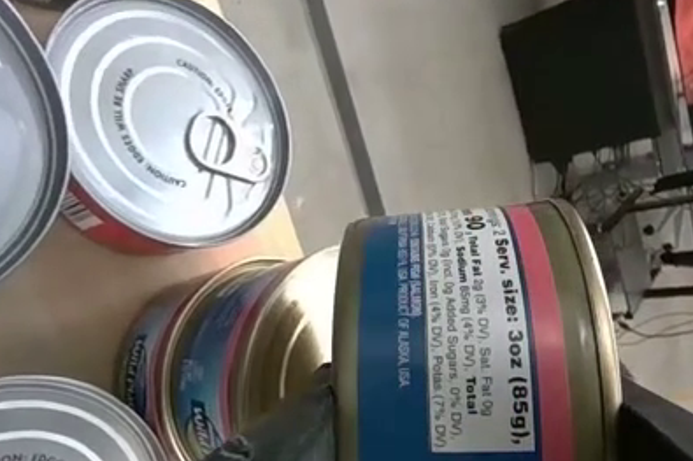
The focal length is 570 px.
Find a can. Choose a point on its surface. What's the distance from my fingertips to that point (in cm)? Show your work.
Where the fingertips would meet: pixel (476, 392), depth ≈ 10.9 cm
Can: pixel (479, 381), depth ≈ 8.9 cm
Forward = object depth − fingertip depth = 8.9 − 10.9 = -2.0 cm
Right of the fingertips ≈ -0.1 cm
Down from the fingertips ≈ -0.5 cm
Total distance = √(forward² + right² + down²) = √((-2.0)² + (-0.1)² + (-0.5)²) = 2.1 cm
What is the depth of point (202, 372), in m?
0.16
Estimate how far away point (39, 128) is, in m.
0.13
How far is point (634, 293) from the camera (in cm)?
300.4
